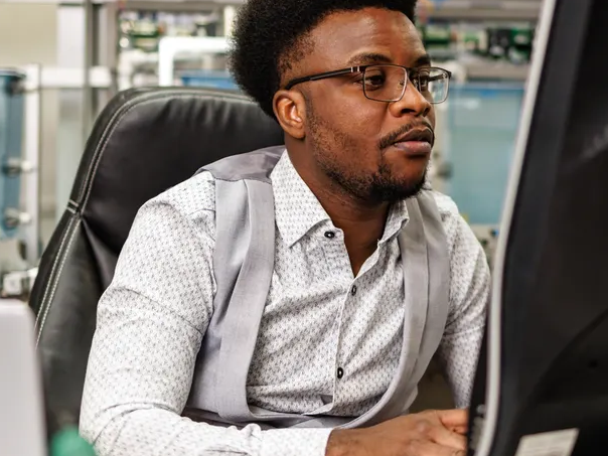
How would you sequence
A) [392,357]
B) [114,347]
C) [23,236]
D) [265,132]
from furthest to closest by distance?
[23,236] → [265,132] → [392,357] → [114,347]

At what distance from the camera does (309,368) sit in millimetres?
1057

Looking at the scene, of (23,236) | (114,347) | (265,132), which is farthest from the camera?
(23,236)

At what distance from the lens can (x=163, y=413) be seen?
87 cm

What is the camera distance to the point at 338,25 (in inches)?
43.6

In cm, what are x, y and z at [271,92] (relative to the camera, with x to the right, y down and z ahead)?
(-5, -20, 126)

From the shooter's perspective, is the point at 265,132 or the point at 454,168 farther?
the point at 454,168

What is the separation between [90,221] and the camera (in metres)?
1.23

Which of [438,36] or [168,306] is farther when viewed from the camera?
[438,36]

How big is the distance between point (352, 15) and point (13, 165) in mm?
2655

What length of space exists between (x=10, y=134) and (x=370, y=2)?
263 cm

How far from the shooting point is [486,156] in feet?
12.3

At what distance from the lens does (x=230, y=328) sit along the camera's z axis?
101 centimetres

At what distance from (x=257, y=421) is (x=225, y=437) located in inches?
8.4

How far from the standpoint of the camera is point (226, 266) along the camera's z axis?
3.34ft

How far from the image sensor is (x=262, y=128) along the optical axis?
129cm

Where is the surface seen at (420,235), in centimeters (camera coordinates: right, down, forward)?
(15, 1, 113)

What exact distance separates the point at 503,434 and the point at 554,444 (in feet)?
0.15

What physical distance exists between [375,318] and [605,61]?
2.13ft

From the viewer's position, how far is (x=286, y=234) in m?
1.07

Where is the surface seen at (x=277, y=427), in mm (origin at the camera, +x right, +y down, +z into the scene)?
(-32, 243, 1066)

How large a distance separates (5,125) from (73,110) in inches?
13.5

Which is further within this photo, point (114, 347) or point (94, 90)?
point (94, 90)
